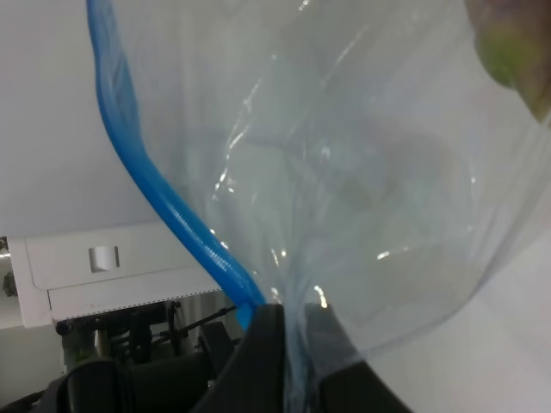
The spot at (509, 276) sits 23 cm from the camera.
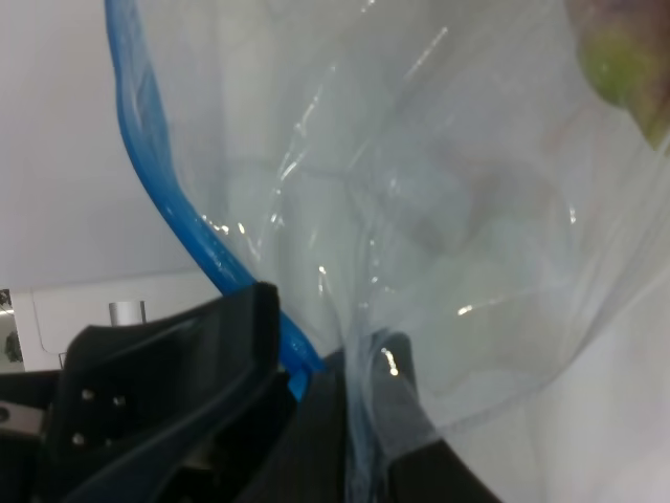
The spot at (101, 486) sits 9 cm from the camera.
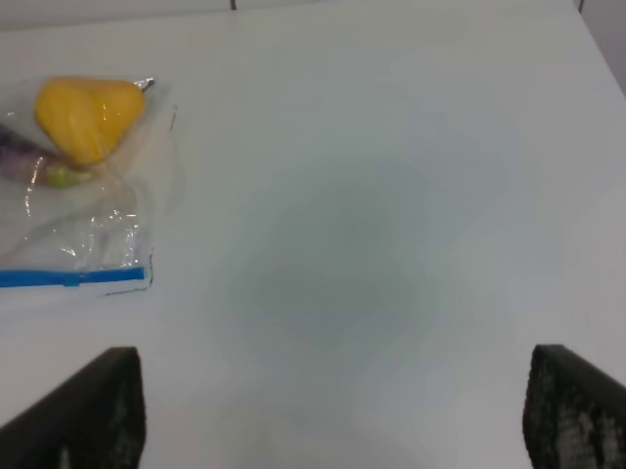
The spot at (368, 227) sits 49 cm from the camera.
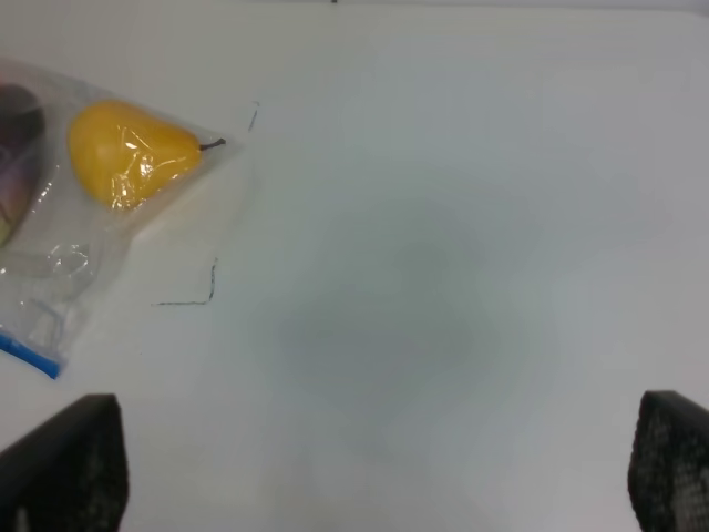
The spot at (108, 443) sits 12 cm from the camera.
